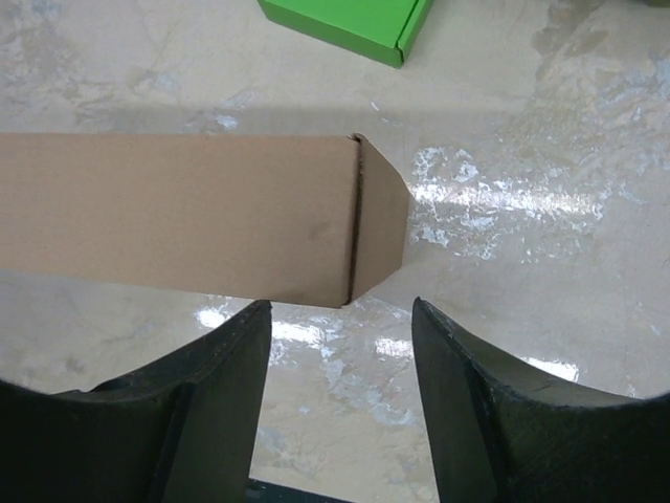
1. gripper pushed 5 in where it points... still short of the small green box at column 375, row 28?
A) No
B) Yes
B) Yes
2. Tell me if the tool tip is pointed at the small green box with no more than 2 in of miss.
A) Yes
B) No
A) Yes
